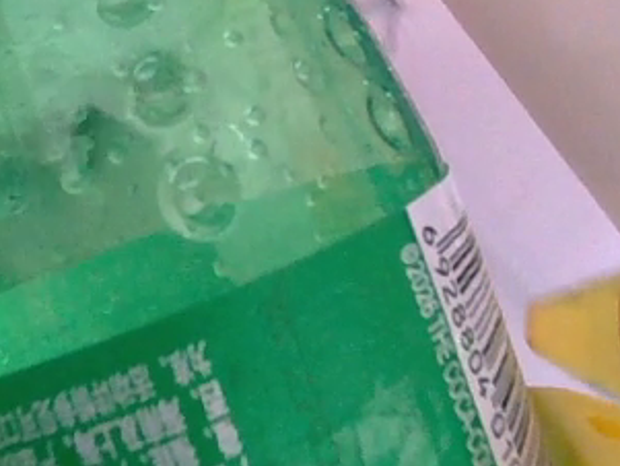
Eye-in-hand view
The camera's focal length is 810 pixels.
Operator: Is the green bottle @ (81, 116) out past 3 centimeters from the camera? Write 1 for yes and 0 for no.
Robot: 1
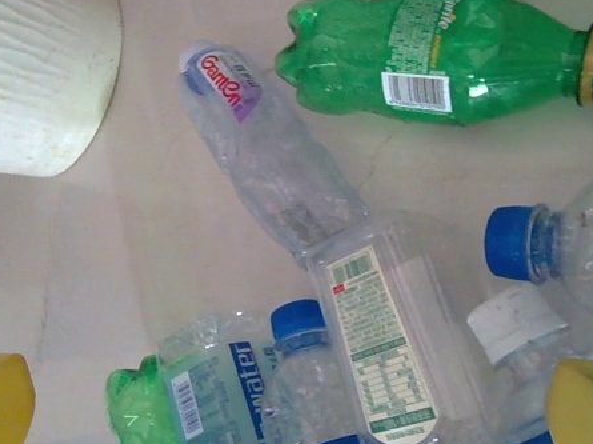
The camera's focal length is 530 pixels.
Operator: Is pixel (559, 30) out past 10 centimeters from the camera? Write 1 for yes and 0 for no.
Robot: 1
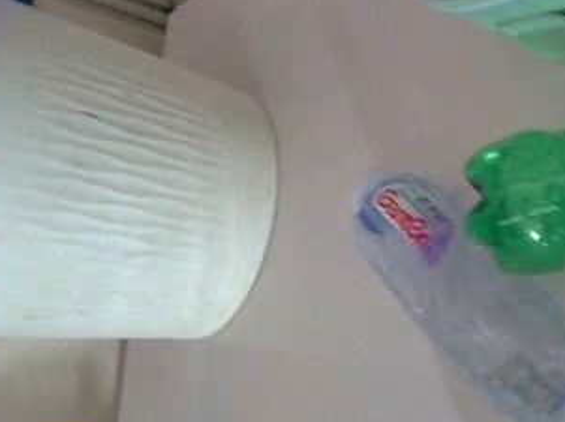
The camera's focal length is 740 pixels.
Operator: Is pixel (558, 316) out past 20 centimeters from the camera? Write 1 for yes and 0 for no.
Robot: 1
